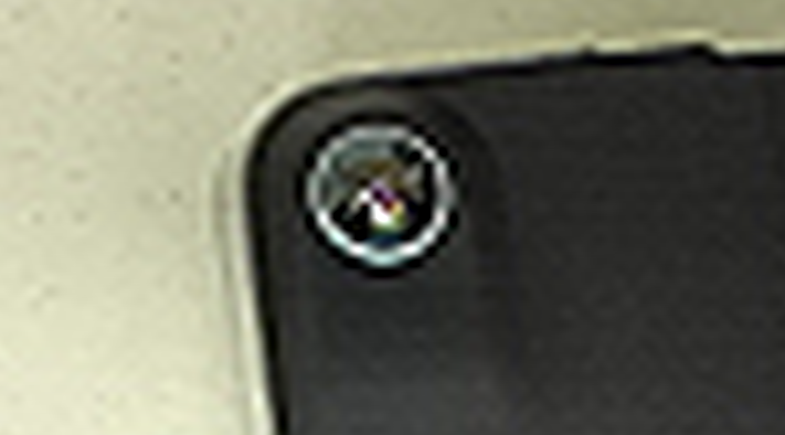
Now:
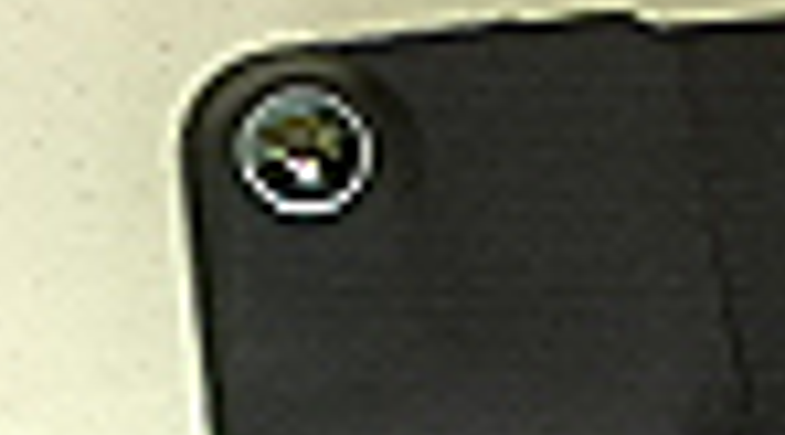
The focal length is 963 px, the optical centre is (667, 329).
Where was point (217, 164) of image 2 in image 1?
[287, 203]
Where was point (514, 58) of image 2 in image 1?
[593, 90]
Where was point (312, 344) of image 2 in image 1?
[388, 399]
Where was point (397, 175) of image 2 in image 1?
[478, 216]
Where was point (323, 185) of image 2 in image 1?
[403, 228]
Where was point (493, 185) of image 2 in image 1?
[576, 228]
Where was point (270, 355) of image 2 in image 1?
[343, 411]
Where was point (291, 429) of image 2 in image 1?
out of view
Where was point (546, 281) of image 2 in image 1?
[633, 330]
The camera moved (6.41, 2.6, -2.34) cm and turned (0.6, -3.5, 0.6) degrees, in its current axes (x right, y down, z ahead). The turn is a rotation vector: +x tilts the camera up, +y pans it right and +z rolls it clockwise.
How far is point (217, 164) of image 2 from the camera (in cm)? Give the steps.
Match in image 1: (287, 203)
Lens distortion: small
With the camera's turn undone = (287, 203) rotated by (-0.6, 3.5, -0.6) degrees = (353, 219)
Shift in x = 353 - 217 = 136 px
Pixels from centre = 353 - 667 = -314 px
Depth = (focal length * move right - pixels from centre * move ahead) / shift = (963 * 6.41 - (-314) * (-2.34)) / 136 = (6172.83 - 734.76) / 136 = 5438.07 / 136 = 40.0 cm
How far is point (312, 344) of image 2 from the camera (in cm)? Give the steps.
Match in image 1: (388, 399)
Lens distortion: small
With the camera's turn undone = (388, 399) rotated by (-0.6, 3.5, -0.6) degrees = (451, 411)
Shift in x = 451 - 312 = 139 px
Pixels from centre = 451 - 667 = -216 px
Depth = (focal length * move right - pixels from centre * move ahead) / shift = (963 * 6.41 - (-216) * (-2.34)) / 139 = (6172.83 - 505.44) / 139 = 5667.39 / 139 = 40.8 cm
